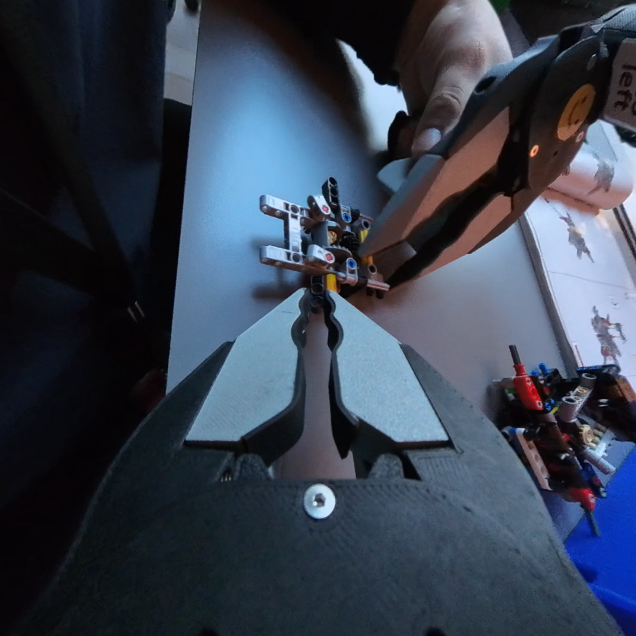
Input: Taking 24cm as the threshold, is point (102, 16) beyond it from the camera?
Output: No
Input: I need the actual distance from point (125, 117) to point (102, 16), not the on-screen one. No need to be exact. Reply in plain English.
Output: ~4cm
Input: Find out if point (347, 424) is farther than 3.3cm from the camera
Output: Yes
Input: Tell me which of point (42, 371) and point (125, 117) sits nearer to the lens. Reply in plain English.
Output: Pretty sure it's point (42, 371).
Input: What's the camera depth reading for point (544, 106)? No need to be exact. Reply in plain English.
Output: Depth: 14cm.
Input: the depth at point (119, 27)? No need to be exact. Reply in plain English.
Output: Maybe 14cm.
